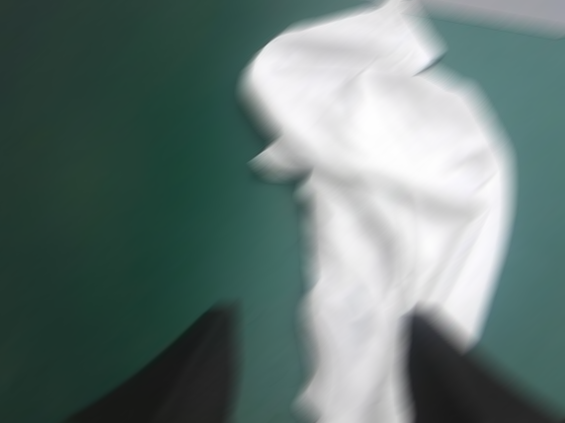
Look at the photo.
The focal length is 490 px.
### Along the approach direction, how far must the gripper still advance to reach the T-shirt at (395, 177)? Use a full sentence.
For the fingertips to be even with the T-shirt at (395, 177), the arm must advance 0.364 m.

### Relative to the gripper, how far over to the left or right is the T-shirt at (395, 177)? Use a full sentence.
In the left-right direction, the T-shirt at (395, 177) is displaced from the claw by 0.078 m to the right.

